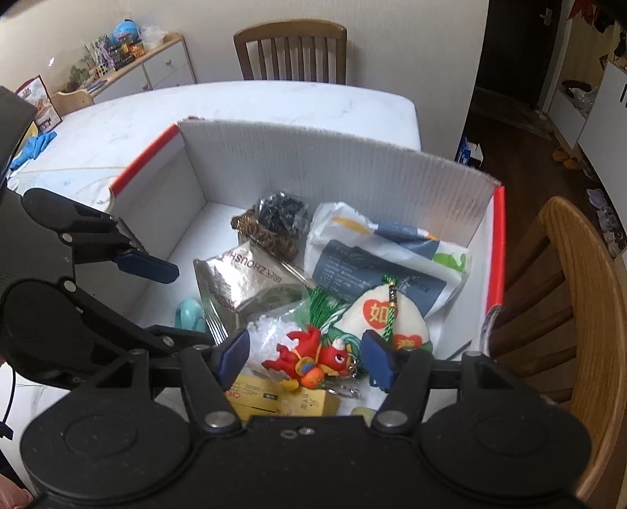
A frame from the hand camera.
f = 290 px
| measured depth of the red dragon charm near x=310, y=358 (centimetres) | 16.8 |
| the spot at x=523, y=145 depth from viewpoint (centimetres) | 154.9 |
| the spot at x=331, y=221 / the red dragon charm near x=310, y=358 distance (centimetres) | 8.4 |
| further back: the spot at x=331, y=221 or the spot at x=269, y=258 | spot at x=269, y=258 |
